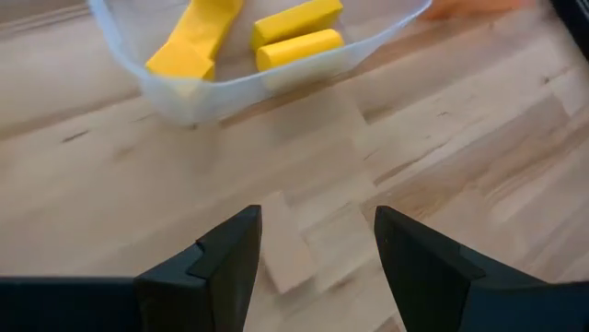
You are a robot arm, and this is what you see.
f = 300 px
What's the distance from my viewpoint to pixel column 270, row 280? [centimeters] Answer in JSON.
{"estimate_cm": 20.1}
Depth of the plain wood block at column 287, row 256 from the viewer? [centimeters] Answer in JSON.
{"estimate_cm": 20.8}
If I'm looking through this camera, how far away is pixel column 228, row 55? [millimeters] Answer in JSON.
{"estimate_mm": 227}
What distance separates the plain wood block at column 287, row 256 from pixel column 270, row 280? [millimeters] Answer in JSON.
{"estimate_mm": 20}
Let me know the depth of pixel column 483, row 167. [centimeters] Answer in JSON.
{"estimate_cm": 28.1}
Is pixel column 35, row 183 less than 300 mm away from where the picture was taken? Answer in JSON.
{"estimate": true}
